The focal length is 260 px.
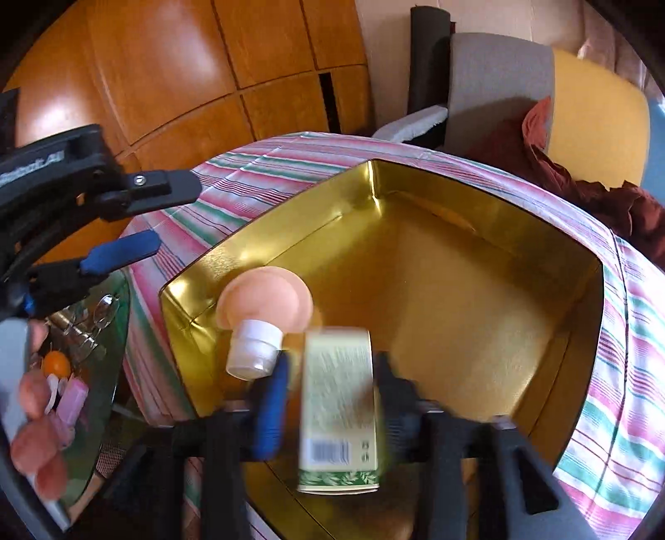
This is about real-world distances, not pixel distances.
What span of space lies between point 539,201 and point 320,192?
0.299 metres

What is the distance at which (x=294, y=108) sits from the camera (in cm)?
78.6

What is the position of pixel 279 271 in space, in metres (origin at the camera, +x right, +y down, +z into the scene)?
(-0.041, -0.015, 0.203)

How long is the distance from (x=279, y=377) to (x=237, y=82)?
0.887 metres

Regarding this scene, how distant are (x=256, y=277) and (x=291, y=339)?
56 millimetres

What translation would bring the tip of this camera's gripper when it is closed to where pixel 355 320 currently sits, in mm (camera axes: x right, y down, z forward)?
(18, -13, 67)

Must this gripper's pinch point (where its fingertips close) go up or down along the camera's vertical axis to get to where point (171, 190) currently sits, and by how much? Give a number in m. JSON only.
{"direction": "up", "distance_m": 0.082}

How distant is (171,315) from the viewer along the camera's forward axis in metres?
0.184

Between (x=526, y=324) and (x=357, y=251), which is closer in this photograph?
(x=526, y=324)

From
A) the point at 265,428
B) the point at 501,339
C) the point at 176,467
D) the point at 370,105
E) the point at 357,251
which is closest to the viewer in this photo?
the point at 176,467

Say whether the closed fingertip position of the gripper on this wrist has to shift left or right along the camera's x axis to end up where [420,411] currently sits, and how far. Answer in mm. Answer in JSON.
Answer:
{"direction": "right", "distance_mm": 30}

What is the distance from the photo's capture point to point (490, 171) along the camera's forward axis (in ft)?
1.016

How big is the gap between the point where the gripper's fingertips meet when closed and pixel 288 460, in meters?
0.077

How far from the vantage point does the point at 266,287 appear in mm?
184

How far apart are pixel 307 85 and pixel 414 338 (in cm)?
103.9

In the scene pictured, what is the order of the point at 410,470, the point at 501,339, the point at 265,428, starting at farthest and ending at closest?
the point at 501,339 > the point at 410,470 > the point at 265,428

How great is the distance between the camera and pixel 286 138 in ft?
1.831

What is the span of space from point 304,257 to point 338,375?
18.0 centimetres

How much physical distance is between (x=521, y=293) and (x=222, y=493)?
9.40 inches

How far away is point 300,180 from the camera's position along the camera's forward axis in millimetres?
376

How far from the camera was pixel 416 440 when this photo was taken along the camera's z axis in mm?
69

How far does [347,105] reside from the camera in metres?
0.929

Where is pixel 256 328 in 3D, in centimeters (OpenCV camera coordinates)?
(-4.9, 2.6, 16.4)

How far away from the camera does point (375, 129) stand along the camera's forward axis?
1178 mm

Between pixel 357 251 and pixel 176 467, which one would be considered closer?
pixel 176 467

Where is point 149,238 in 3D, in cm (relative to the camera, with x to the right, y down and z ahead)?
(-12.3, -3.5, 14.0)

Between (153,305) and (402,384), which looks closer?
(402,384)
